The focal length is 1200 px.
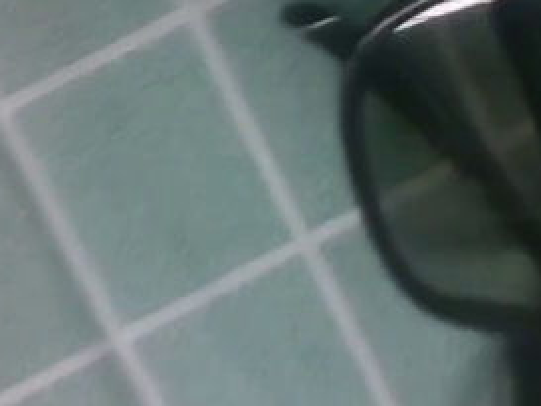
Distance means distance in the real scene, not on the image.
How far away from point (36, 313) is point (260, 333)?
4.3cm

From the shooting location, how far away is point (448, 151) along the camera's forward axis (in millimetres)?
237

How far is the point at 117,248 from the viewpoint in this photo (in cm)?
23.2

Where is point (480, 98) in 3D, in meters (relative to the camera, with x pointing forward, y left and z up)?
(0.236, -0.041, 0.021)

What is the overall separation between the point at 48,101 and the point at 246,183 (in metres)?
0.041

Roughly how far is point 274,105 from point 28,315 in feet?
0.205

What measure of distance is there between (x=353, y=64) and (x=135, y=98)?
0.043 m

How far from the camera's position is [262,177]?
23.3 centimetres

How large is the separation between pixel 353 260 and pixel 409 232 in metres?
0.013

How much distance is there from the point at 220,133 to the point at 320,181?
22mm

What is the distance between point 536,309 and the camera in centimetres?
23.8

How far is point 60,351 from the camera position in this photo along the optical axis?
0.767 ft

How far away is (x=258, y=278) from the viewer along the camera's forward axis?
233mm

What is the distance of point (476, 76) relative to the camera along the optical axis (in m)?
0.235

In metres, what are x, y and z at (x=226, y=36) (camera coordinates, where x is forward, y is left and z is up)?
(0.229, 0.008, 0.032)

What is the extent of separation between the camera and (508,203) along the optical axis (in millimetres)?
237

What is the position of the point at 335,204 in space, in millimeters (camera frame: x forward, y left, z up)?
(235, -13, 0)

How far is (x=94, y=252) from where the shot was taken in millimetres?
232
